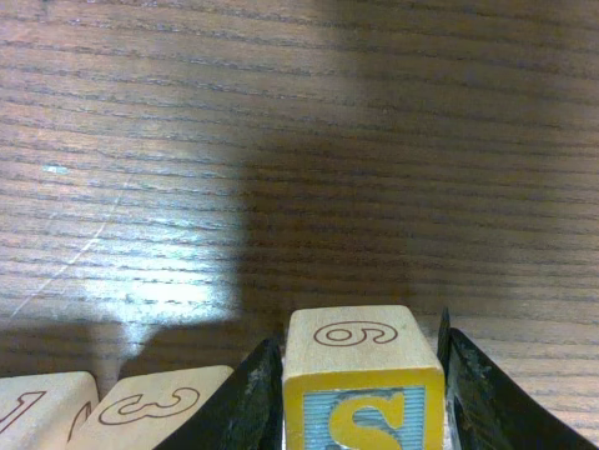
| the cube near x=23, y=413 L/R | left |
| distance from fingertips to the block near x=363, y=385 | 20 mm |
